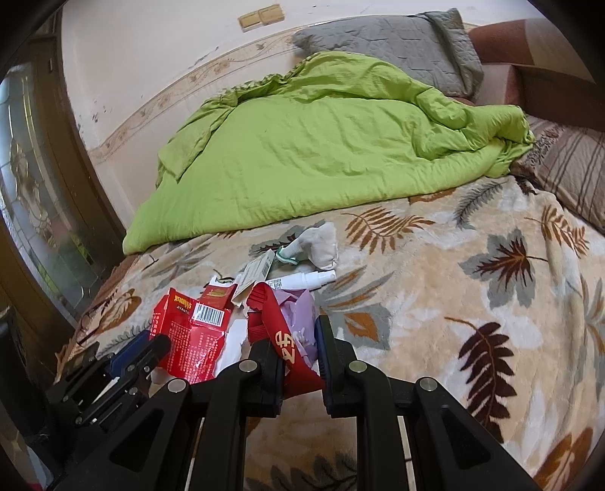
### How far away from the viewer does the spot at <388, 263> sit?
29.1 cm.

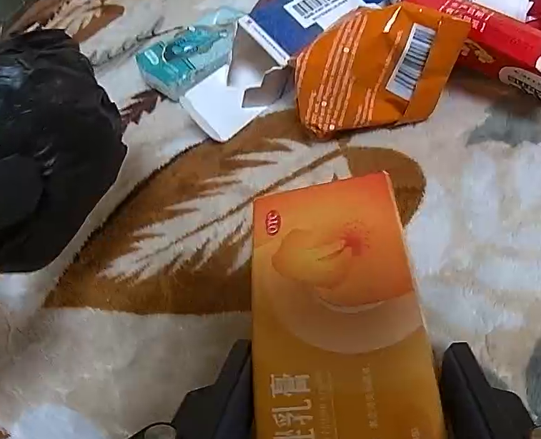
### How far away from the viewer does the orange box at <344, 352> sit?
10.4 cm.

